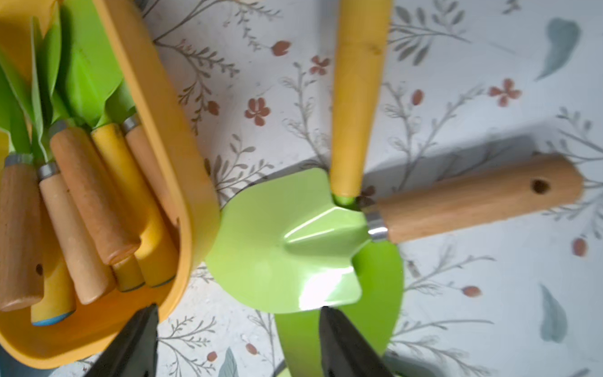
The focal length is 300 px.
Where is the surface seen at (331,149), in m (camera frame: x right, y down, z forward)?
(0.017, -0.023, 0.189)

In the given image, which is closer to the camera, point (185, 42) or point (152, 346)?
point (152, 346)

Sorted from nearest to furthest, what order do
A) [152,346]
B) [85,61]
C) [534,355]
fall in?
[152,346] < [85,61] < [534,355]

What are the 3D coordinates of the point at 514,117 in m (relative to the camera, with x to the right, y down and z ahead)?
(0.104, -0.035, 0.174)

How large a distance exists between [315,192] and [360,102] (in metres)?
0.053

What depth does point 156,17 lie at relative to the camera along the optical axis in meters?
0.193

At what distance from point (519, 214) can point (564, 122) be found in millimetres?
50

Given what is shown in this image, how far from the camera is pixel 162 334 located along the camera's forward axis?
221mm

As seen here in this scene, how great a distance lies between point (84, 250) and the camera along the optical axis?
0.171m

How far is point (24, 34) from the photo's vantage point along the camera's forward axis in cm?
19.8

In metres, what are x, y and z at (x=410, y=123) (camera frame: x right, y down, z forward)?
(0.059, -0.035, 0.181)

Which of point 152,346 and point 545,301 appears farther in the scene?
point 545,301

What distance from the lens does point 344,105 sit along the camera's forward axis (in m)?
0.160

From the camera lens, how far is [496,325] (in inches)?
7.40

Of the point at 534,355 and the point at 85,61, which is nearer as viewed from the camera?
the point at 85,61

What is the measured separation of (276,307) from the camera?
0.635 ft

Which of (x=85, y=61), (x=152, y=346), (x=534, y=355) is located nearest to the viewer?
(x=152, y=346)

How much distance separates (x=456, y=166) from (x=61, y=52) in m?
0.244

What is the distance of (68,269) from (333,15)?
21.7 cm

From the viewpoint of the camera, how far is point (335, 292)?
0.182 meters

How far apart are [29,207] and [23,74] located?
0.301 feet

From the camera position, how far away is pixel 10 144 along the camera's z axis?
16.4 centimetres
